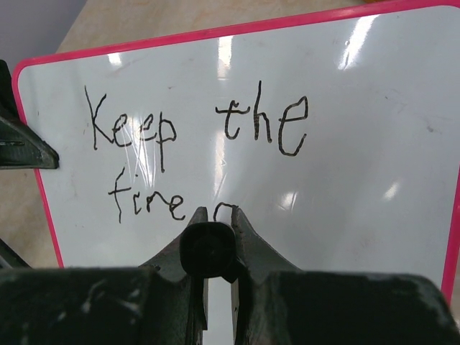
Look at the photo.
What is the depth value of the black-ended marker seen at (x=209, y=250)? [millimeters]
Approx. 81 millimetres.
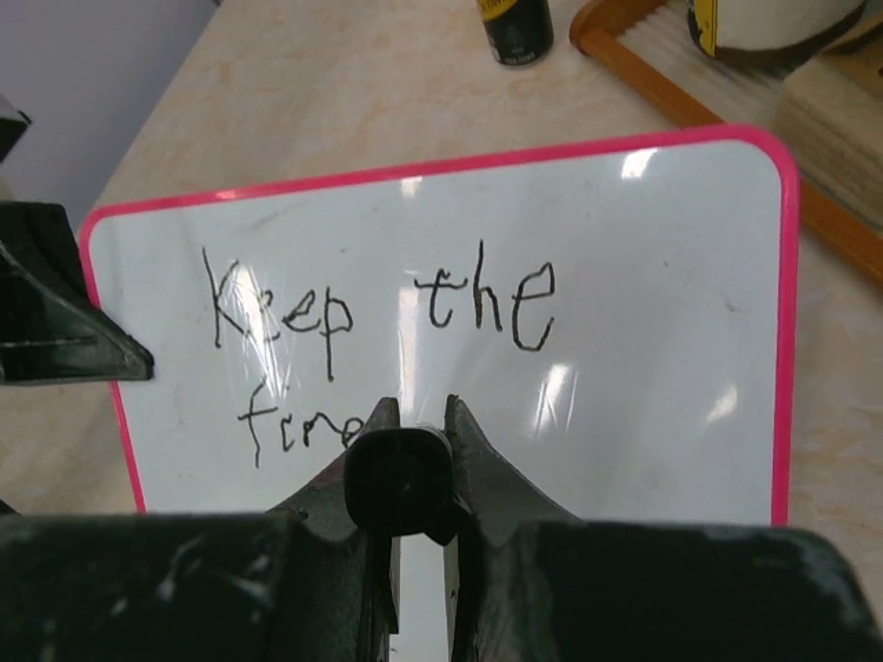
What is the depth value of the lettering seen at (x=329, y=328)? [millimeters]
Approx. 265 millimetres.
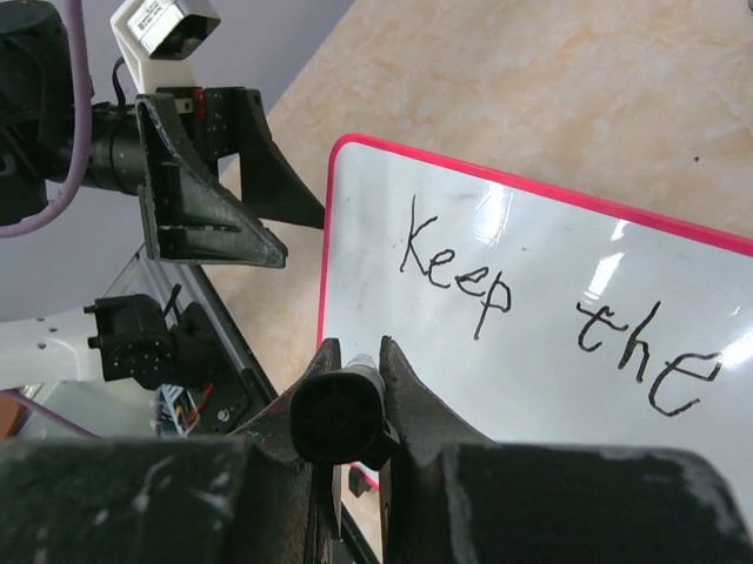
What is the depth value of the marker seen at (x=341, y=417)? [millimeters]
Approx. 74 millimetres.
